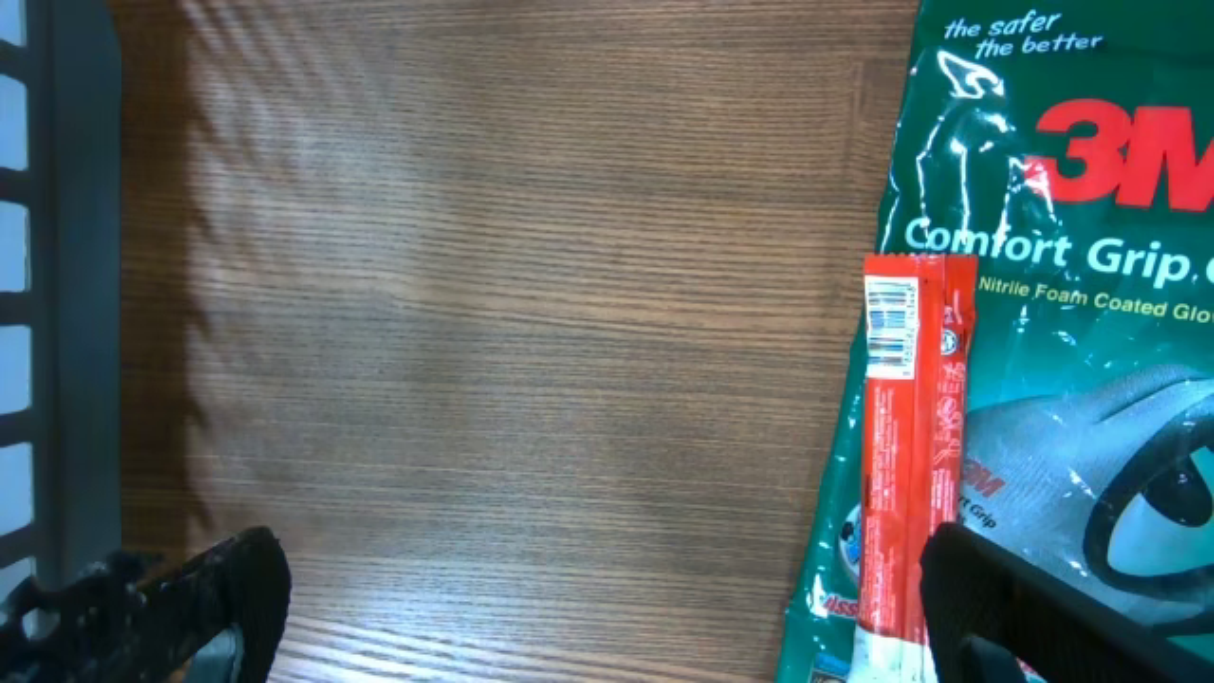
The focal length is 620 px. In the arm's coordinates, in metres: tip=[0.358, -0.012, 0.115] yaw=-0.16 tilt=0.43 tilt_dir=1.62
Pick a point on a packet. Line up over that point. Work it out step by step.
Packet: at (1051, 164)
Going straight down, the gripper lands at: (639, 426)
Offset right in the image ≈ 0.123 m
Offset up in the image ≈ 0.085 m
Image right, in the arm's axes = (cos(yaw), sin(yaw)) = (cos(-0.16), sin(-0.16)) = (0.987, -0.159)
Image up, in the arm's axes = (-sin(yaw), cos(yaw)) = (0.159, 0.987)
Move = offset right · image right + offset up · image up = 0.123 · (0.987, -0.159) + 0.085 · (0.159, 0.987) = (0.135, 0.064) m
New position = tip + move = (0.358, -0.012) + (0.135, 0.064) = (0.493, 0.052) m
Distance to move = √(0.135² + 0.064²) = 0.149 m
Lined up before the move (within 0.02 m)? 0.149 ≥ 0.02, so no
